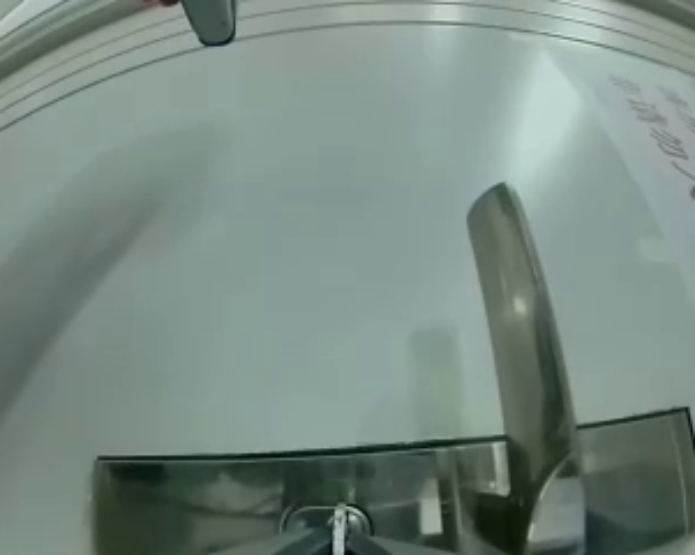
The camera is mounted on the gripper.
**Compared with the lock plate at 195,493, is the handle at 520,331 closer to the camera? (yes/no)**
yes

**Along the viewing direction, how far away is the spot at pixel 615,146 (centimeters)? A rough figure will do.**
26 cm

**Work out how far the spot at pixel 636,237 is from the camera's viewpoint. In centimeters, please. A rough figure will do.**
21 cm

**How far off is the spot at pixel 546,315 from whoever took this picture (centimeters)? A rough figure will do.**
10 cm

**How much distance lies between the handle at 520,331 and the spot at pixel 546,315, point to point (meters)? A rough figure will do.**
0.01 m

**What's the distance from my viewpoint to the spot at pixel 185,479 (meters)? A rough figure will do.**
0.14 m

